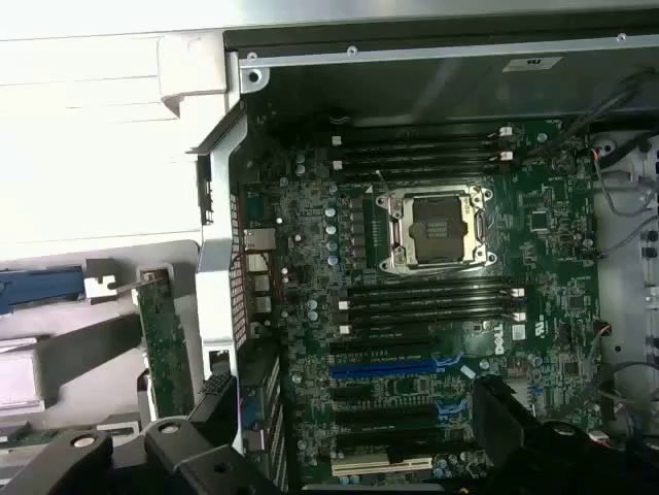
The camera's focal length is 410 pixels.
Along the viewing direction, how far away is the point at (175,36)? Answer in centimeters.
Somewhere near 19.9 cm.
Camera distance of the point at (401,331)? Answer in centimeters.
It's 35.4 cm away.
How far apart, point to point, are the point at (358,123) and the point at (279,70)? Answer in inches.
Roughly 5.8 in.
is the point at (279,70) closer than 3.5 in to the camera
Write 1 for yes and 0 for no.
0
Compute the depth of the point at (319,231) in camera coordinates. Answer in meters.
0.351 m.
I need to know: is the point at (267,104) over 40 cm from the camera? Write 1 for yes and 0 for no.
0
